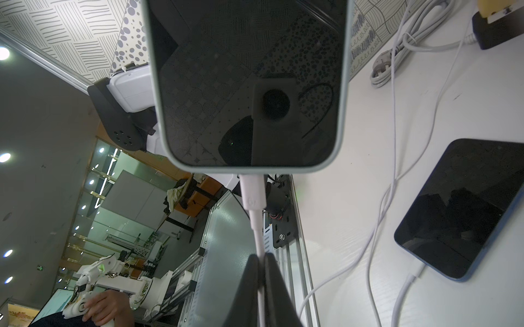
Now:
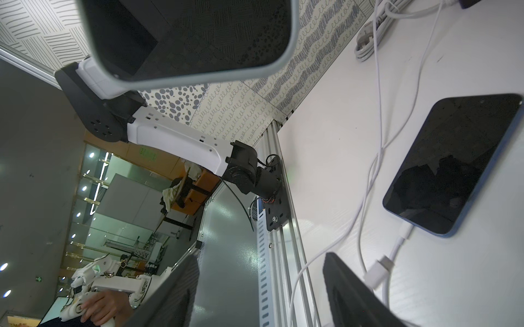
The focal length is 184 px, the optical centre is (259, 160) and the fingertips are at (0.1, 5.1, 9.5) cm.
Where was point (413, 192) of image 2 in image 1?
[423, 222]
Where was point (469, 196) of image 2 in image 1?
[485, 243]
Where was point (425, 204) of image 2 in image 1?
[434, 235]
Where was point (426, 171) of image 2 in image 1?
[437, 202]
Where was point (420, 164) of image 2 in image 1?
[432, 193]
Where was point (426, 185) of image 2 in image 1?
[437, 215]
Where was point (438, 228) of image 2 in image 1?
[451, 271]
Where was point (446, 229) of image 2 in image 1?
[460, 274]
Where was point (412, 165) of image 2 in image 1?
[423, 194]
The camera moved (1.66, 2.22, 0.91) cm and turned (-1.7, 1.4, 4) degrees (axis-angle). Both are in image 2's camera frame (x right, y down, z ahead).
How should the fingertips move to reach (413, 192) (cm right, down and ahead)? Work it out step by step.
Same point in image 1: (423, 222)
Lens distortion: small, but non-square pixels can throw off triangulation
Depth ≈ 21.7 cm
Right of the camera ≈ 18.2 cm
Down from the camera ≈ 3.6 cm
Offset = (right, down, depth) − fingertips = (18.2, 3.6, 21.7) − (0.1, 5.1, 9.5) = (18.1, -1.5, 12.2) cm
Between the fingers? no
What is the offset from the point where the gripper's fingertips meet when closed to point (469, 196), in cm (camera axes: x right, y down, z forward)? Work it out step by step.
Same point in image 1: (485, 243)
Lens distortion: small, but non-square pixels can throw off triangulation
Depth ≈ 17.6 cm
Right of the camera ≈ 20.2 cm
Down from the camera ≈ 3.3 cm
Offset = (right, down, depth) − fingertips = (20.2, 3.3, 17.6) − (0.1, 5.1, 9.5) = (20.1, -1.8, 8.1) cm
Between the fingers? no
